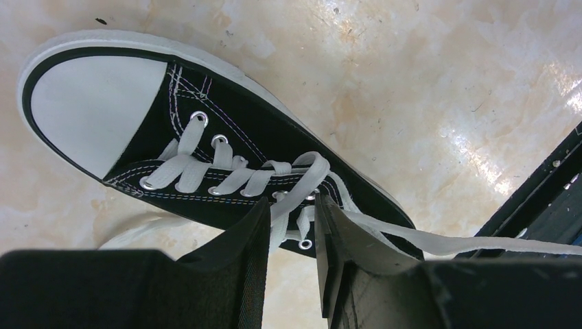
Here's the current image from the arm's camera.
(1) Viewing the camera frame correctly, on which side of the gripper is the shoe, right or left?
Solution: left
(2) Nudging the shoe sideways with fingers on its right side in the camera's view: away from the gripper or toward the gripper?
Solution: away from the gripper
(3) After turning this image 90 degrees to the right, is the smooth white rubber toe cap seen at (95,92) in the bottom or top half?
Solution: top
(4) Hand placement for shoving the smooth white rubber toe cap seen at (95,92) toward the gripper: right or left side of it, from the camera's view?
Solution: left
